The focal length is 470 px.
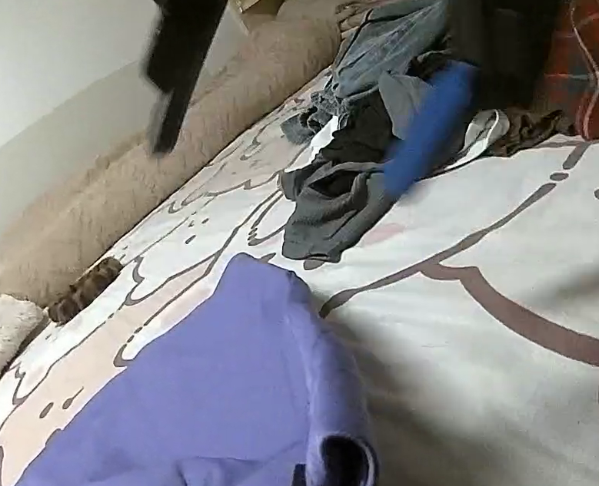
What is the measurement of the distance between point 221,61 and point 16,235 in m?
0.881

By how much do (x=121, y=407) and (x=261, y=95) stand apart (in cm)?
107.6

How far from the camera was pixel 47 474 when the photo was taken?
0.306m

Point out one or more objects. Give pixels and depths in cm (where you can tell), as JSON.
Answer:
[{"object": "cartoon-print bedspread", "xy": [566, 292], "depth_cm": 19.6}, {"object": "purple garment", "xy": [151, 461]}]

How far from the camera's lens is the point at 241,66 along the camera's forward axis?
1365 millimetres

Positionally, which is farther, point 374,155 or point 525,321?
point 374,155

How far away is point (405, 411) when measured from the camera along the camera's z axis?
18.9cm

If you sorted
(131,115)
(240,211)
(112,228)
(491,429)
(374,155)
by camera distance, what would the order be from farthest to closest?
(131,115), (112,228), (240,211), (374,155), (491,429)

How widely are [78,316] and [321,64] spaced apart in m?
1.012

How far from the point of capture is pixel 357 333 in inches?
10.18

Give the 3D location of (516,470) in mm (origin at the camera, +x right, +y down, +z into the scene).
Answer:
(76, 76, 137)

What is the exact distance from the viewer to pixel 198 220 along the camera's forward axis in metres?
0.729

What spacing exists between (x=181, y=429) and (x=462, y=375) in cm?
17.6

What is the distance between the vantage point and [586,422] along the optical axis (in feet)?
0.449

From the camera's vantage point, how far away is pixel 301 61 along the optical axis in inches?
52.49

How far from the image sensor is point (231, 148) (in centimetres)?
113.7

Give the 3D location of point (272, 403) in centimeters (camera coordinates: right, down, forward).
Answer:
(-1.5, 8.5, 24.1)

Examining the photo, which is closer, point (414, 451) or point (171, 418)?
point (414, 451)
